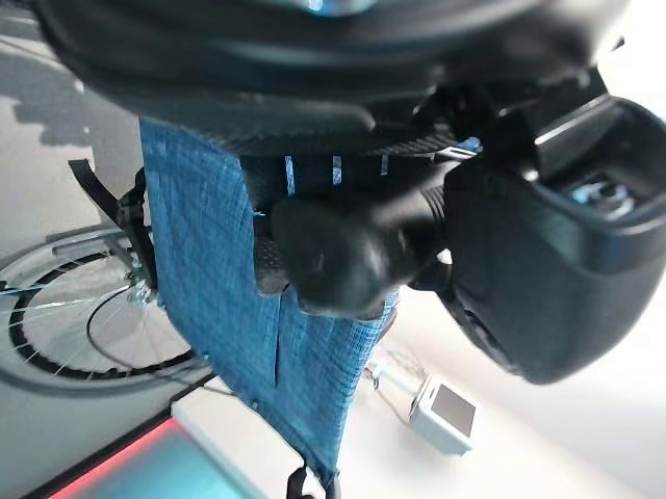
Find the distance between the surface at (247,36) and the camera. 44 mm
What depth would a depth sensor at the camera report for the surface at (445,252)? 105 mm
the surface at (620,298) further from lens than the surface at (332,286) no
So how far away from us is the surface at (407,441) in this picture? 1383 mm
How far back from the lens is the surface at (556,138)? 60 mm
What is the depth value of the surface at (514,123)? 62 mm
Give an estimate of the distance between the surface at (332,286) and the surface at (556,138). 64 mm
